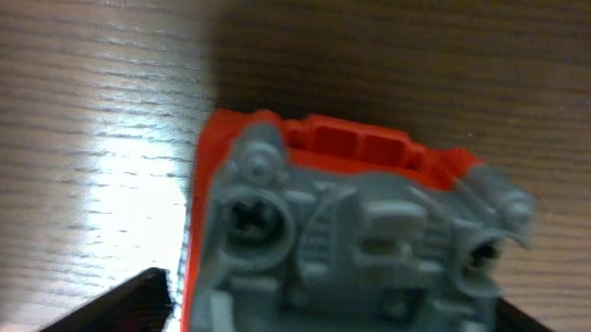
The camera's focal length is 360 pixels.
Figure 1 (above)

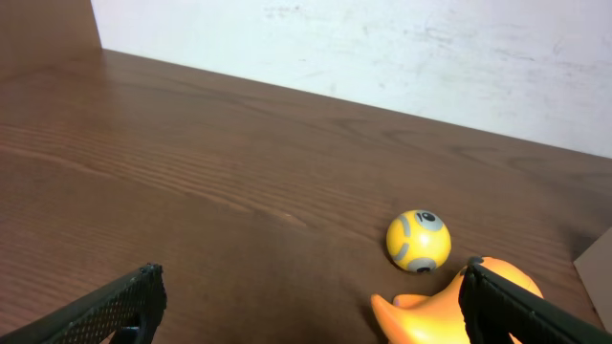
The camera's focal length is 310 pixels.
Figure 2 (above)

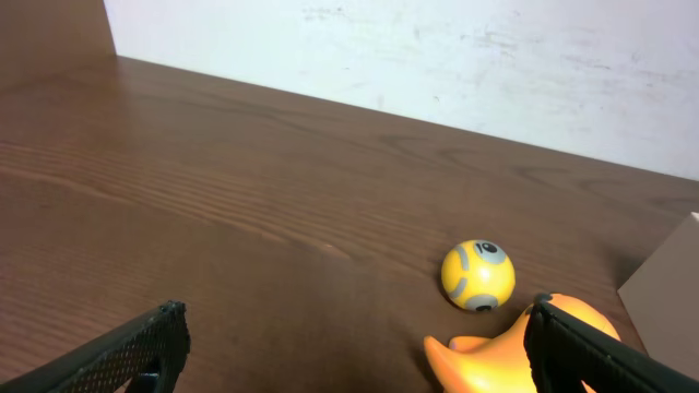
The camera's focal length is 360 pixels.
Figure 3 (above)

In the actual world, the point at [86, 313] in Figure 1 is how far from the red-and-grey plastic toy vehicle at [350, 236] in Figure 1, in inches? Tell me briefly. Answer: Around 2.0 inches, point to point.
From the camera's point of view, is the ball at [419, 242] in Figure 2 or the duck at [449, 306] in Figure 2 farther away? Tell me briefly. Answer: The ball is further away.
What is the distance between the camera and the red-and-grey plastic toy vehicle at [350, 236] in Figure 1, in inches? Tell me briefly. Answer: About 2.6 inches.
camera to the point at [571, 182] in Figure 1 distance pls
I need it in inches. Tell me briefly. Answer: It's 4.6 inches away.
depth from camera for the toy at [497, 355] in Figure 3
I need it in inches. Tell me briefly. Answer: 8.3 inches from the camera.
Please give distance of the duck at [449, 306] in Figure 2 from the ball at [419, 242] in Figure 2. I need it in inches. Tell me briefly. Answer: Around 2.6 inches.
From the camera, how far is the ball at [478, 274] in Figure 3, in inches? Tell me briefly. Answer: 10.7 inches from the camera.
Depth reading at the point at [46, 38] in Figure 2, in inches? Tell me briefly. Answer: That's 21.6 inches.
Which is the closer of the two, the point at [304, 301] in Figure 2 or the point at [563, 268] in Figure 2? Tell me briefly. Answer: The point at [304, 301] in Figure 2, by the look of it.
